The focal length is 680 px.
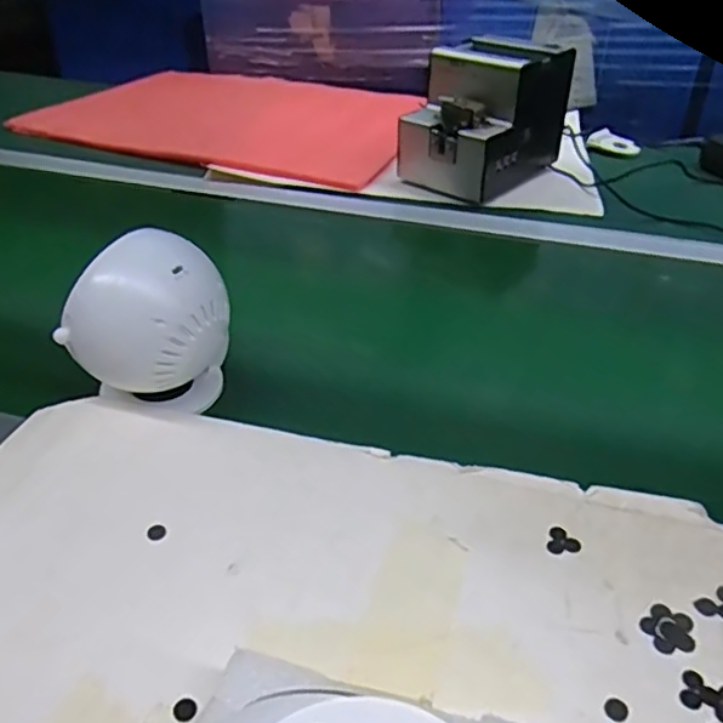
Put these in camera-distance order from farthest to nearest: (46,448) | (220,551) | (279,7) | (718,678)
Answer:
(279,7)
(46,448)
(220,551)
(718,678)

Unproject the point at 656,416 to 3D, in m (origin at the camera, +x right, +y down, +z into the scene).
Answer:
(0.550, 0.103, 1.264)

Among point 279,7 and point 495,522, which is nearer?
point 495,522

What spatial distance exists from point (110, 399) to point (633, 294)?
39.54 inches

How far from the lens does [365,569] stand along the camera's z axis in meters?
0.374

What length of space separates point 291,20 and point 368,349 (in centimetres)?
61.3

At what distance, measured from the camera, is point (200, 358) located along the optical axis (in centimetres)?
45.7

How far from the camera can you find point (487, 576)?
1.222 feet

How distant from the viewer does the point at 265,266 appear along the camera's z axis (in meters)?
1.302

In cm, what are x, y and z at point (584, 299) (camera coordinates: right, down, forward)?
(40.7, -11.4, 124.1)

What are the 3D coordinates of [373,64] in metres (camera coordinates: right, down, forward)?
(0.019, -0.498, 1.140)

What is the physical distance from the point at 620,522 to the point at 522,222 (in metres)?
0.474

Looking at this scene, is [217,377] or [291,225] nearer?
[217,377]

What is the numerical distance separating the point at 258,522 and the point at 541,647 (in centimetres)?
17.0

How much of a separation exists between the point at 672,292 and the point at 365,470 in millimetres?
954

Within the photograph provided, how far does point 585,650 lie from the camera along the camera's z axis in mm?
340

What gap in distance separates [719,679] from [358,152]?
77.4cm

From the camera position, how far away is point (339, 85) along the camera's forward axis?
1.148 meters

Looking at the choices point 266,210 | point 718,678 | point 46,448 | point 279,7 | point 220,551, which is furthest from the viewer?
point 266,210

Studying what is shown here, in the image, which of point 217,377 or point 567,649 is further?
point 217,377

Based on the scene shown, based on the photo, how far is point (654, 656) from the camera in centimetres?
33.8

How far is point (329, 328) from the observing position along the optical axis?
1.371 metres

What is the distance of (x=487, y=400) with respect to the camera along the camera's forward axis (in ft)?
4.451
